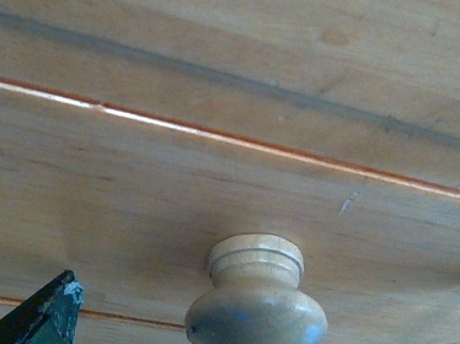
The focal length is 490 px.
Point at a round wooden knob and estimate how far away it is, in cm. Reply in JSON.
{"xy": [256, 313], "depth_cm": 8.0}
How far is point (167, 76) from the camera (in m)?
0.06
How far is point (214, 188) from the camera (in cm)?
8.1
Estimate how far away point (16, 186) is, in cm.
8.2
